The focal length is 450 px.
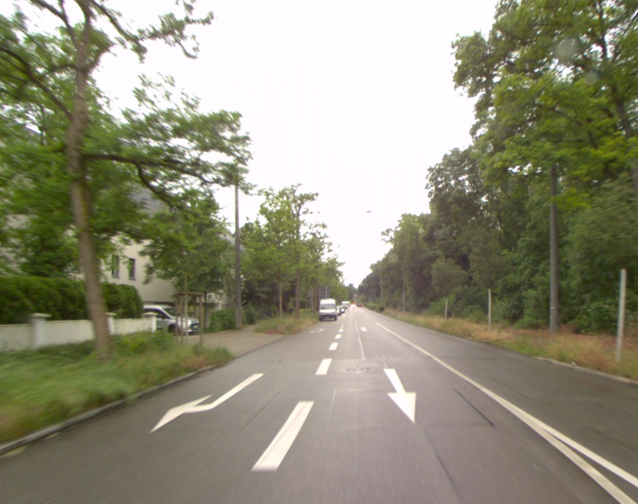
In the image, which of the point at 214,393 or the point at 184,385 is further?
the point at 184,385

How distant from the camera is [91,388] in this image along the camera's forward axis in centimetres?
752

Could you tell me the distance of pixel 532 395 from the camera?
25.5 ft

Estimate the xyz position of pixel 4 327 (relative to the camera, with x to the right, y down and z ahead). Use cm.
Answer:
(-820, 208, 1300)

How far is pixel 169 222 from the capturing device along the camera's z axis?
1544 cm

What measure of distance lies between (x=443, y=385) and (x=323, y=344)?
10785 millimetres

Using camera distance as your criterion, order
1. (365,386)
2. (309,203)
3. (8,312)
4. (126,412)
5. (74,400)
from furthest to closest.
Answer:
(309,203)
(8,312)
(365,386)
(126,412)
(74,400)

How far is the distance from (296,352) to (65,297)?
7.58 metres

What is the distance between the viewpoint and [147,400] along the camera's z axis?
27.3ft

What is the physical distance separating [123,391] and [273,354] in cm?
858

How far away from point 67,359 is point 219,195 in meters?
6.40

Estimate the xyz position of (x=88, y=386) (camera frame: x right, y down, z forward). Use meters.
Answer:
(-3.68, 2.21, 7.66)

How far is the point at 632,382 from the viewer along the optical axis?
8.41m

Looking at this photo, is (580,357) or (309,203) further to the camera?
(309,203)

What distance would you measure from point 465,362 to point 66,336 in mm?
12408

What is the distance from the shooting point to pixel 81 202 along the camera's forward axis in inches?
395

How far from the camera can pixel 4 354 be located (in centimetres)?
1241

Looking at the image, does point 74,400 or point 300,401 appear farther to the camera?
point 300,401

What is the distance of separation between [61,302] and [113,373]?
25.9 ft

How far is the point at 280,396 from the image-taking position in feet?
28.0

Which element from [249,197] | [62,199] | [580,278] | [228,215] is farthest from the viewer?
[228,215]

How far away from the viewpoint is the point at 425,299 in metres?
70.1

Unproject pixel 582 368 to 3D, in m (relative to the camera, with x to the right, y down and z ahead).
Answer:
(6.60, 2.89, 10.36)
